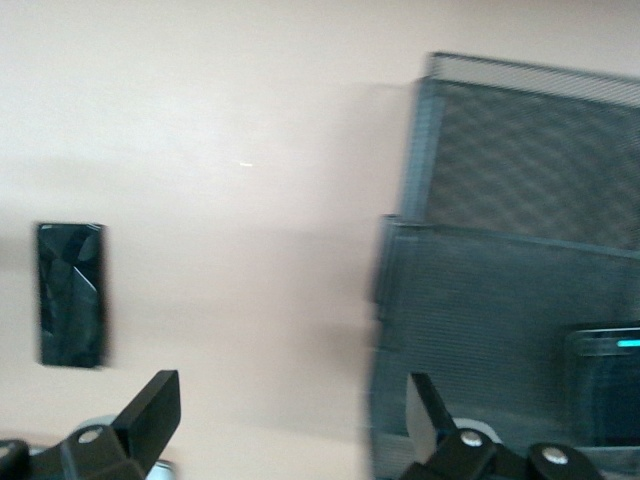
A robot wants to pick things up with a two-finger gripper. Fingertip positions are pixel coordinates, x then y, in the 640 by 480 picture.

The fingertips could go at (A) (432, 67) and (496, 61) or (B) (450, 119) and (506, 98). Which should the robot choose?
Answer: A

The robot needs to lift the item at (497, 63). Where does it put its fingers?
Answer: [[426, 64], [524, 55]]

